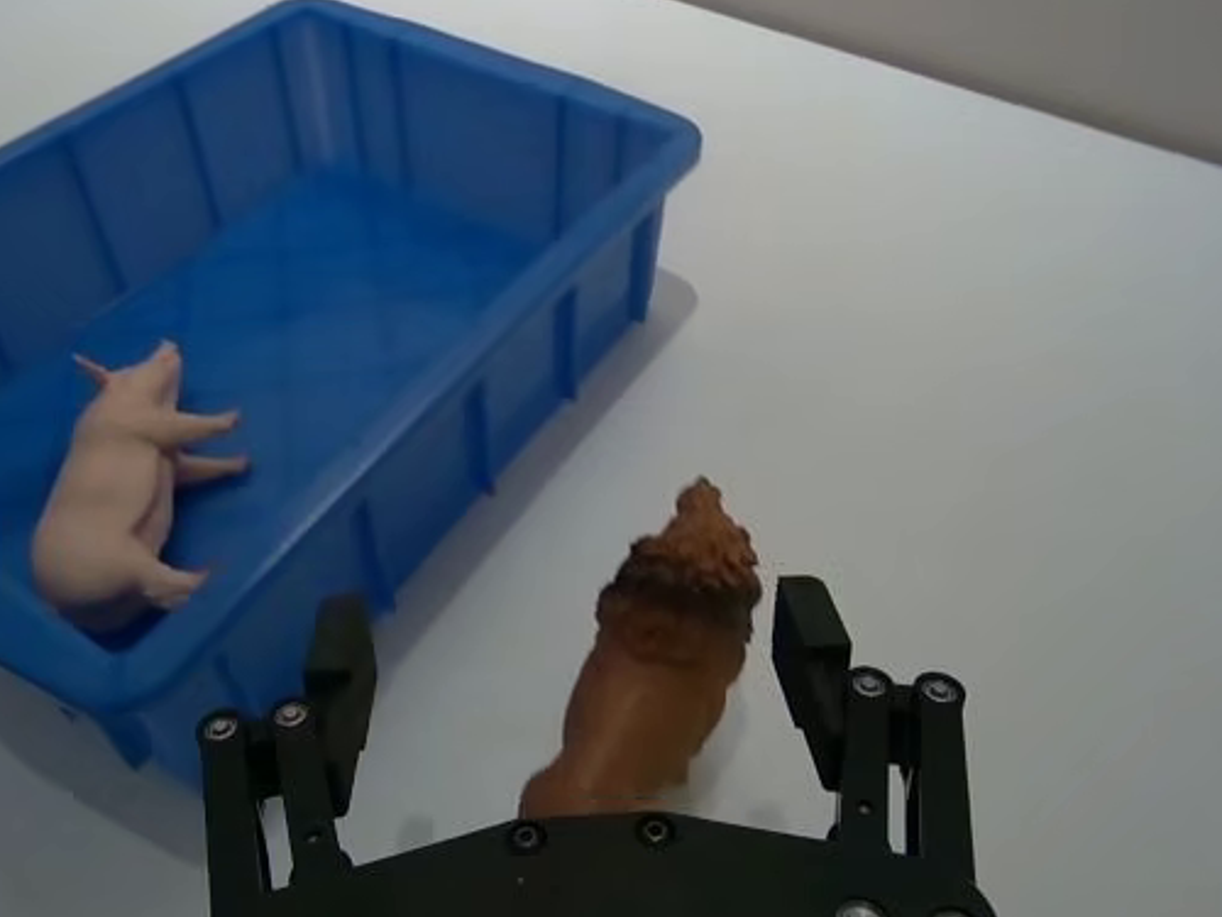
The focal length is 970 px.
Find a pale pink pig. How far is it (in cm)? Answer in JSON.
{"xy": [101, 534], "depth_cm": 24.0}
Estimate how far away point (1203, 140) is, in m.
0.436
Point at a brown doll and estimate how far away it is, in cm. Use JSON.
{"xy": [651, 693], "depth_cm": 19.5}
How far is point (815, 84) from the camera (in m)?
0.476
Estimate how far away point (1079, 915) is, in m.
0.213
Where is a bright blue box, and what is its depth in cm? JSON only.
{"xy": [384, 223], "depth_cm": 38.0}
